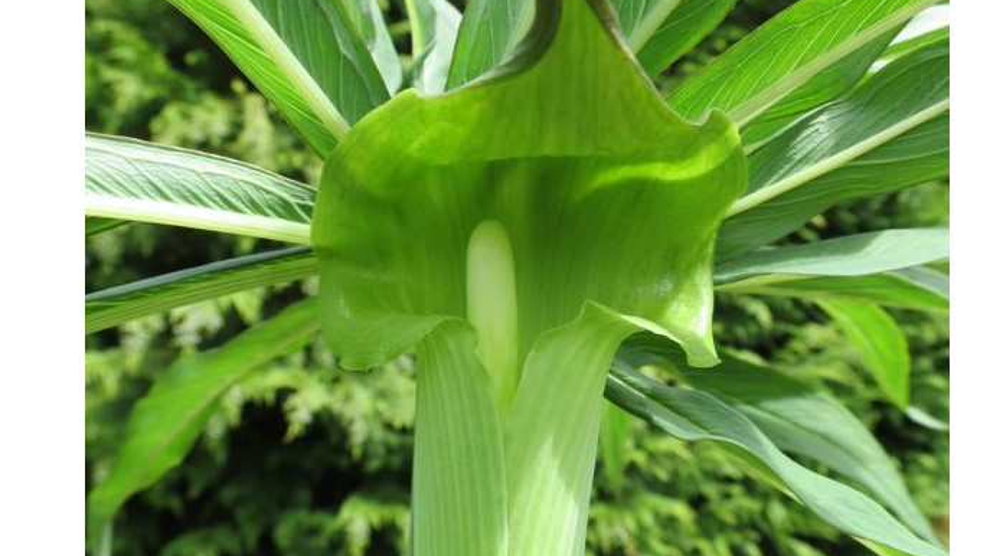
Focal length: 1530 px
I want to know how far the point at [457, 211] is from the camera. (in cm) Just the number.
21.5
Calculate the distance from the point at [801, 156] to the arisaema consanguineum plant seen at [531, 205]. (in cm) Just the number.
5.6
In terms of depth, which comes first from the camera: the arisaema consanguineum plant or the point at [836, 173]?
arisaema consanguineum plant
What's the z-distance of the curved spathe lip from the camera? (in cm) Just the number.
21.7
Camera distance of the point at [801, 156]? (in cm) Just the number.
25.0
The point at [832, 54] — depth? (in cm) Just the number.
23.6
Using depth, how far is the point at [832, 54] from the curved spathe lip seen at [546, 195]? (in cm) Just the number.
5.3
